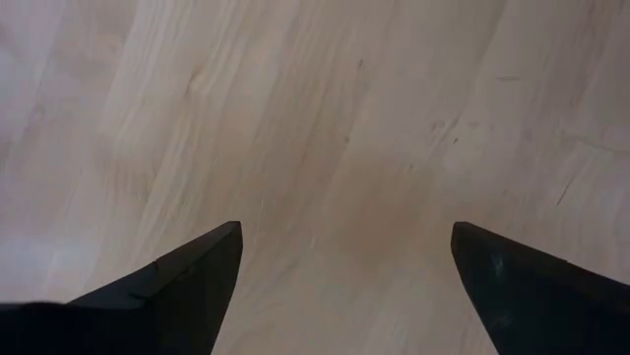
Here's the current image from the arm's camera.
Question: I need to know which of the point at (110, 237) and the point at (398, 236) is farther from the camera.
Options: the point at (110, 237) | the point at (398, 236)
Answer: the point at (110, 237)

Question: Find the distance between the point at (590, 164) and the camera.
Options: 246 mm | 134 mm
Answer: 134 mm

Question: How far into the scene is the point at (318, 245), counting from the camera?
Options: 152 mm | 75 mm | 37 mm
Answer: 152 mm

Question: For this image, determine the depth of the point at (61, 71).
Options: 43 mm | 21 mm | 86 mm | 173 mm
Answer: 173 mm

